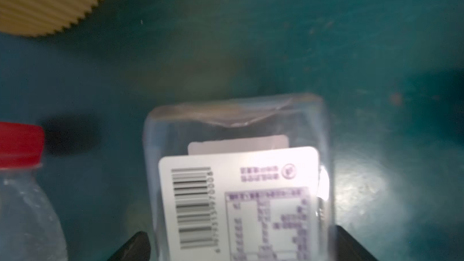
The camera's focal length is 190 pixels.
Query: Someone who gets it right says the bottle @ (13, 250) is on which side of the gripper in the camera view, right or left?
Result: left
Query: If the arm picks up objects in order from the right of the image to the left, which does it grab first, the barcoded white label @ (239, 200) or the bottle @ (13, 250)?
Result: the barcoded white label
